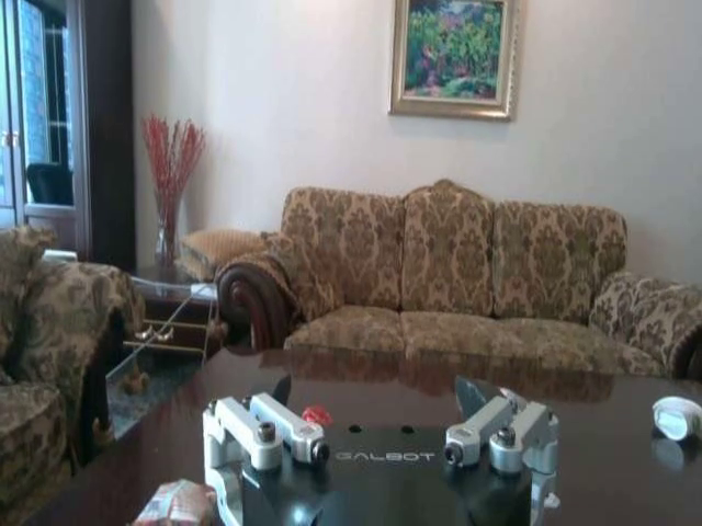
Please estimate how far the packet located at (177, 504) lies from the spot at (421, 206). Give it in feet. Around 6.3 feet.
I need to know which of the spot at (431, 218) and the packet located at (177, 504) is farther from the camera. The spot at (431, 218).
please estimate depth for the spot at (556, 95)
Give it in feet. Around 7.7 feet.
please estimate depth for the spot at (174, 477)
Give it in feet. Around 1.7 feet.
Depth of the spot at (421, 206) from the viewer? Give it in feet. Around 7.2 feet.
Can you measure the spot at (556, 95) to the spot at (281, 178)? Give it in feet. Around 6.2 feet.
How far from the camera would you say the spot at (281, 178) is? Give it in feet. Around 8.2 feet.
